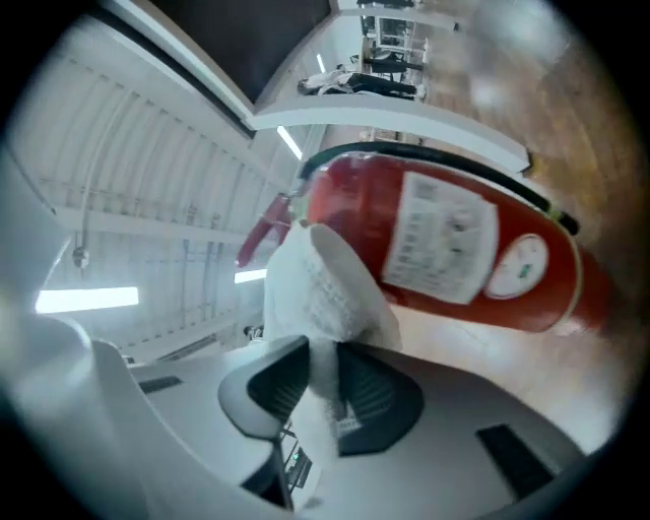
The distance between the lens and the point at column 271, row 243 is 4.02 m.
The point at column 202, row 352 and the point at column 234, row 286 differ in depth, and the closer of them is the point at column 202, row 352.
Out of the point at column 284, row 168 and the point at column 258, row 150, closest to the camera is the point at column 258, row 150.
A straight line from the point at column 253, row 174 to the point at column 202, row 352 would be 4.02 m long.
